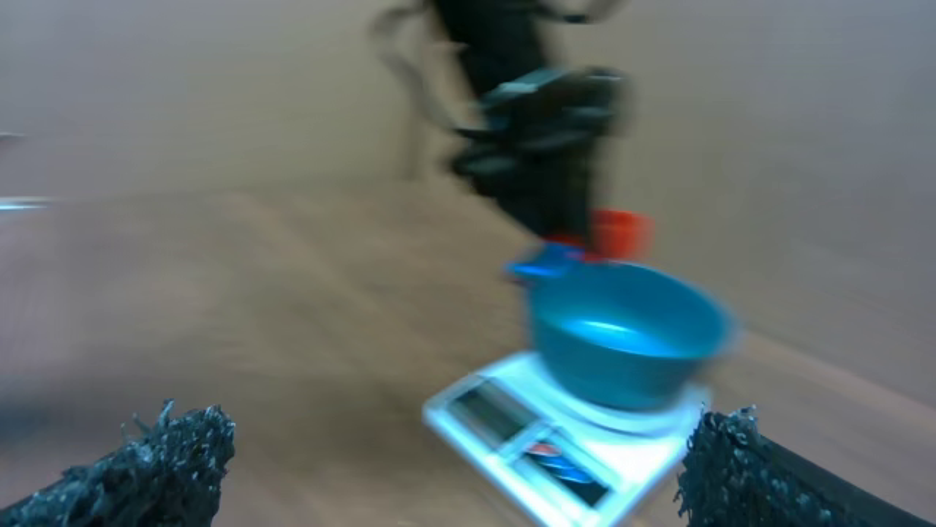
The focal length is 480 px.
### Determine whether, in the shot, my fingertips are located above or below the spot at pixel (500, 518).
The fingertips appear above the spot at pixel (500, 518) in the shot.

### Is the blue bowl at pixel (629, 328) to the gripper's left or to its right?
Right, that's it.

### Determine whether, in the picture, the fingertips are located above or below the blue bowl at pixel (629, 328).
In the picture, the fingertips are below the blue bowl at pixel (629, 328).

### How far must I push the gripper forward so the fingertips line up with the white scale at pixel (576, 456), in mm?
Approximately 178mm.

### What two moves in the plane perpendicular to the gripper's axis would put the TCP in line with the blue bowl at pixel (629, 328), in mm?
The gripper should go 157mm to the right and 177mm down.

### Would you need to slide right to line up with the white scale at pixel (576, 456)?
Yes

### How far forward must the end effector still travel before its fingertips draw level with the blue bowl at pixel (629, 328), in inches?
About 12.5in.

